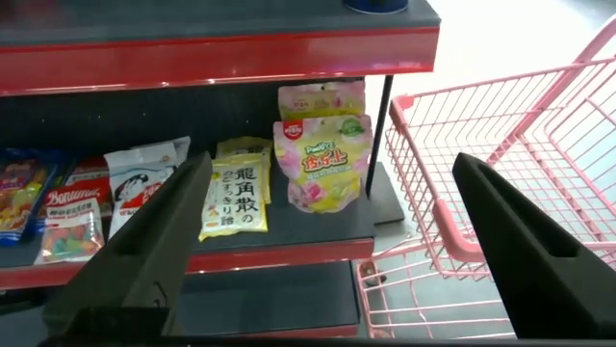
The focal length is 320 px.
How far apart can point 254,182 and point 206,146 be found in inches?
7.40

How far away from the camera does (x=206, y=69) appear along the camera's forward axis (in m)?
0.282

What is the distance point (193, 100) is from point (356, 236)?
43.4 cm

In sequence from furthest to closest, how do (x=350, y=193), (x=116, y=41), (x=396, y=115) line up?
(x=350, y=193) > (x=396, y=115) > (x=116, y=41)

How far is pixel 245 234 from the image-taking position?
1.975 feet

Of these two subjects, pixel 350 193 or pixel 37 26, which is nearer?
pixel 37 26

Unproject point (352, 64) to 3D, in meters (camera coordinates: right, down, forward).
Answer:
(0.042, -0.100, 0.289)

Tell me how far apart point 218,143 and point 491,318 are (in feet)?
3.155

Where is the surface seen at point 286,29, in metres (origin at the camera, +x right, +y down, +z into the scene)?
(-0.017, -0.125, 0.275)

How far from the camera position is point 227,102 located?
2.227ft

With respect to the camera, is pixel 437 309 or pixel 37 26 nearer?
pixel 37 26

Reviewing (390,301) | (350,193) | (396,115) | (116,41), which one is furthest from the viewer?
(390,301)

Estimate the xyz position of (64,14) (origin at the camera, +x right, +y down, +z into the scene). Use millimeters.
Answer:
(-230, -150, 300)

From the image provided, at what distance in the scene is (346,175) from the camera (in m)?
0.576

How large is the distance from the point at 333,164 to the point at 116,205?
42.2cm

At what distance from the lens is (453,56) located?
1.950 metres

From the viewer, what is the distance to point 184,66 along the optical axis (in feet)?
0.919

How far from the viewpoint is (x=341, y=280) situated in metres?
0.926

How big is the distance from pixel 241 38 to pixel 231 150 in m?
0.465

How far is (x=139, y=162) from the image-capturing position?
0.662 metres

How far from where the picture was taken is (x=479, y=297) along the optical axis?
3.303ft

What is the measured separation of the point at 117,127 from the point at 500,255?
0.786 meters

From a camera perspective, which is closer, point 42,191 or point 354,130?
point 354,130
